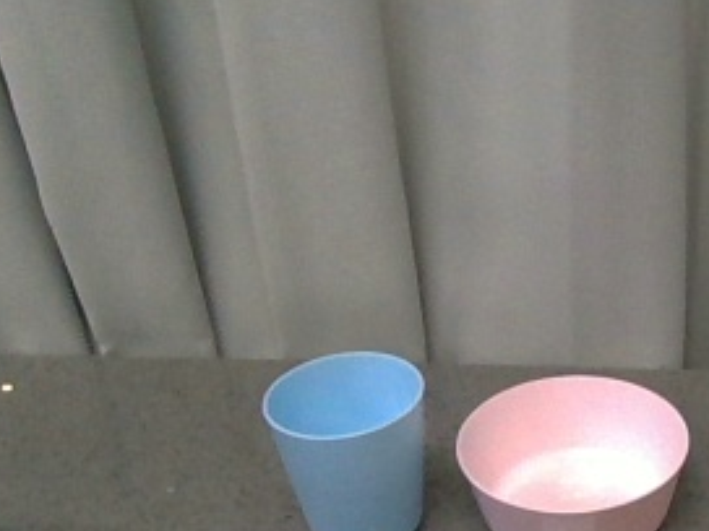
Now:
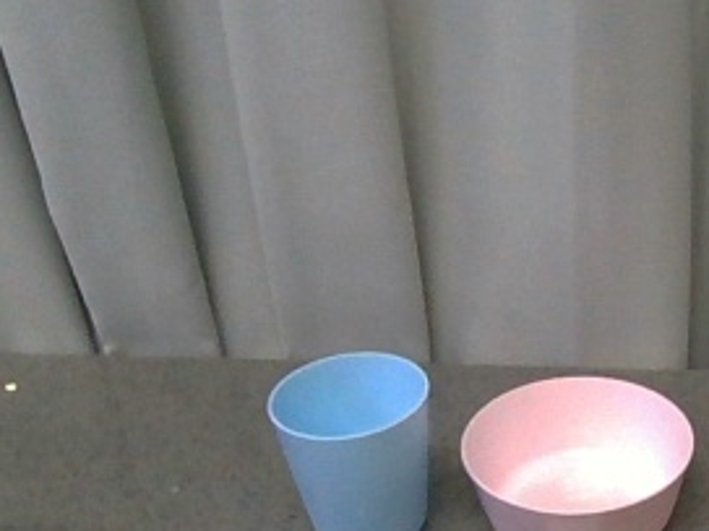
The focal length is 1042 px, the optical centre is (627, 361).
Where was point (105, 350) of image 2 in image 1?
[101, 350]
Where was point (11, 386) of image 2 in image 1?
[8, 387]
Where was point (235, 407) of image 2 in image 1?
[231, 407]
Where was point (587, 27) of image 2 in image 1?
[582, 26]
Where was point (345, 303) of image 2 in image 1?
[341, 303]
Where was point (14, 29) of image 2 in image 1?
[8, 30]
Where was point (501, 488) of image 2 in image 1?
[497, 487]
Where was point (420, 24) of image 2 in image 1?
[415, 24]
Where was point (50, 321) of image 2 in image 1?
[47, 323]
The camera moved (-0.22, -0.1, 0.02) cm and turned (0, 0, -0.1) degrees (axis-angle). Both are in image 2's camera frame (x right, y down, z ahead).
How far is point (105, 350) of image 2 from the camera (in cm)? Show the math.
Match in image 1: (101, 350)
Lens distortion: small
Corrected for the turn = (101, 350) rotated by (0, 0, 0.1) degrees = (101, 349)
Shift in x = 101 - 105 = -4 px, too small to triangulate
Estimated depth: about 70.9 cm
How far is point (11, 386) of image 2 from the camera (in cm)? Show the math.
Match in image 1: (8, 387)
Lens distortion: small
Corrected for the turn = (8, 387) rotated by (0, 0, 0.1) degrees = (8, 386)
Shift in x = 8 - 11 = -3 px, too small to triangulate
Estimated depth: about 67.5 cm
